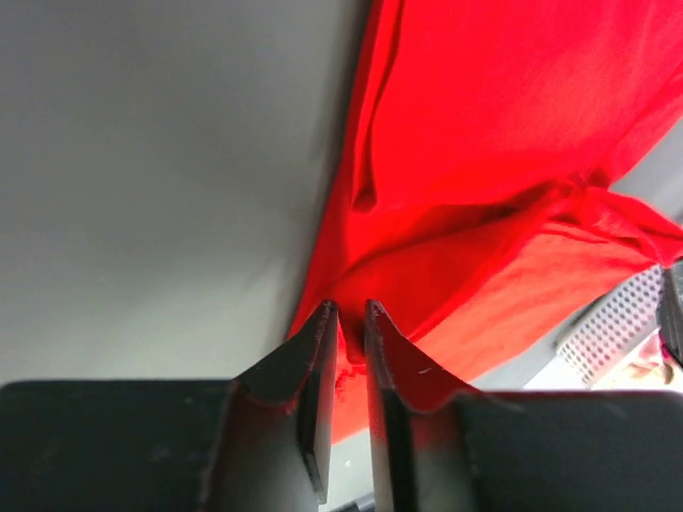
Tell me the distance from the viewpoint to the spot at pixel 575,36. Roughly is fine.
About 14 centimeters.
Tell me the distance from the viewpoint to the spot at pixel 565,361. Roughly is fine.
About 65 centimeters.
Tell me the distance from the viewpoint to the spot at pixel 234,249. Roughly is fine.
About 13 centimeters.
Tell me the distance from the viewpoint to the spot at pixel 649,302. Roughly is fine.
About 60 centimeters.
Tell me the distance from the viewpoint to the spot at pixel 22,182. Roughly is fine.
About 9 centimeters.
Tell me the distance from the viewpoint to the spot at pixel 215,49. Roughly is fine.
About 9 centimeters.
